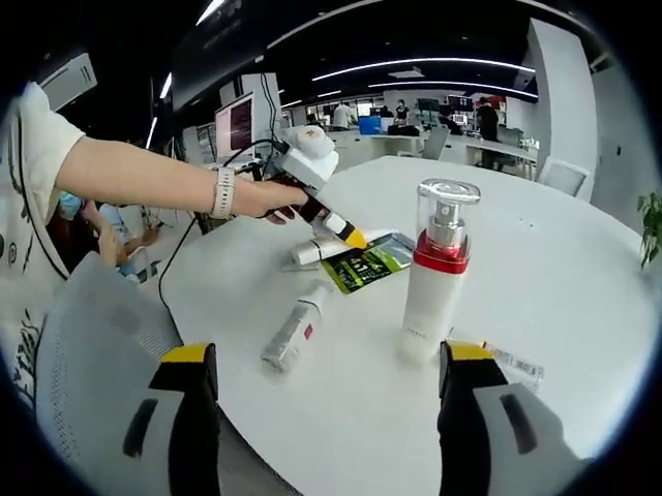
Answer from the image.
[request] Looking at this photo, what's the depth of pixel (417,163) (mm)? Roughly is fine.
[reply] 893 millimeters
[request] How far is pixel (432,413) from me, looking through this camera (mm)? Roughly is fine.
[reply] 133 millimeters
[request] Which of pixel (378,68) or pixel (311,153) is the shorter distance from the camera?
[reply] Pixel (311,153)
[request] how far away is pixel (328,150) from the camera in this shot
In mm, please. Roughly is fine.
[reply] 261 millimeters
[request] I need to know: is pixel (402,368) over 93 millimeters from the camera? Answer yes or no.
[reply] Yes
